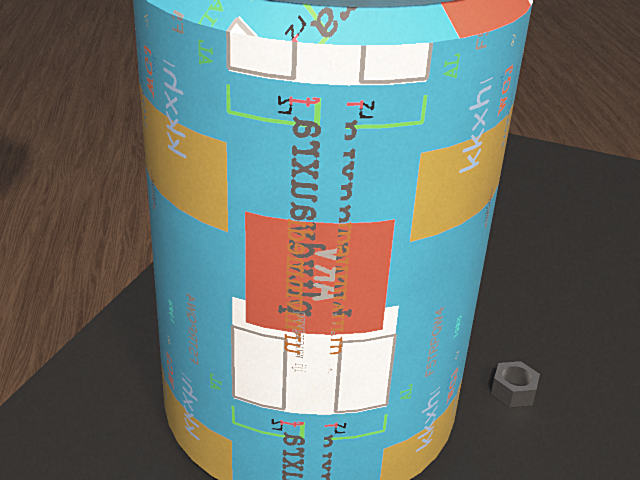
Out of point <549, 451> and point <82, 276>, which one is the farther away? point <82, 276>
closer one? point <514, 121> / the nut at <517, 377> the nut at <517, 377>
i need the depth for point <260, 291> roughly 17.5 centimetres
Range to point <118, 43>? roughly 184.8 centimetres
What distance is point <139, 416> from the camera at? roughly 24.1 centimetres
Point <320, 379> is how far from the camera? roughly 18.6 centimetres
How distant is the nut at <517, 377> from point <118, 43>? roughly 173.8 centimetres
